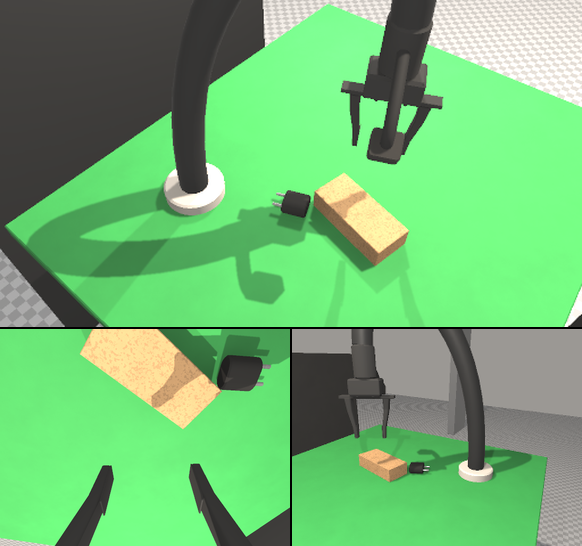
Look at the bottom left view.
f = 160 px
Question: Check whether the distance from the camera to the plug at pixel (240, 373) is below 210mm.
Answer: yes

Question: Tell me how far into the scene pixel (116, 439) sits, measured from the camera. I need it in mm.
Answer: 240mm

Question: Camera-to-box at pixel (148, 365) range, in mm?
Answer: 151mm

